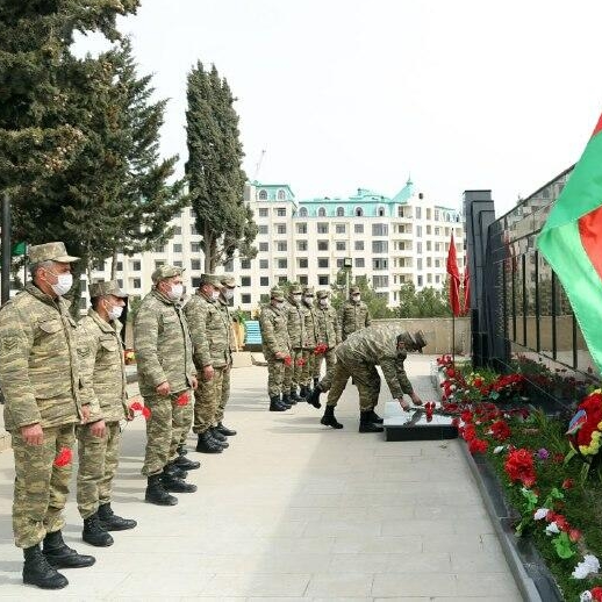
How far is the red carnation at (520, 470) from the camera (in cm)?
627.7
